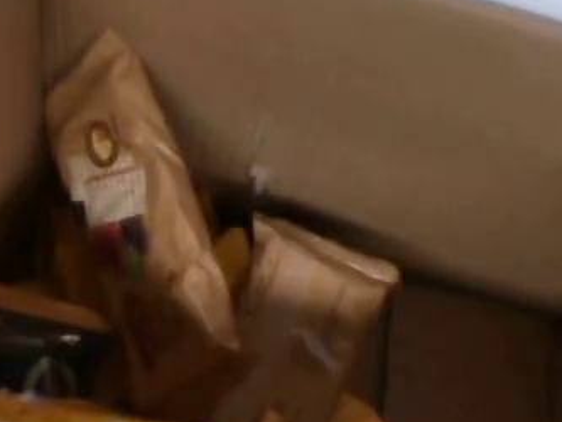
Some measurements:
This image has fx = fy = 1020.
Query: How far back from the lens is the surface at (269, 188)? (in meters) Number only.
Result: 0.470
Query: how much further is the surface at (456, 370) than the surface at (48, 32) from the cam
(in meters) Number only.
Result: 0.070
Query: Quick one: depth of the brown paper pouch near (124, 198)? (in meters) Number only.
Result: 0.426
Query: Work out how far the surface at (291, 203) is from the camera's viewpoint. (in meters) Number only.
Result: 0.476
Query: Estimate the distance from the camera to the surface at (333, 384). (in meters) Number only.
Result: 0.437
Query: Can you tell how far the surface at (255, 338) is from the camera? (in meters) Number only.
Result: 0.441
Query: Estimate the camera's range to the surface at (171, 286). (in meters) Number only.
Result: 0.422
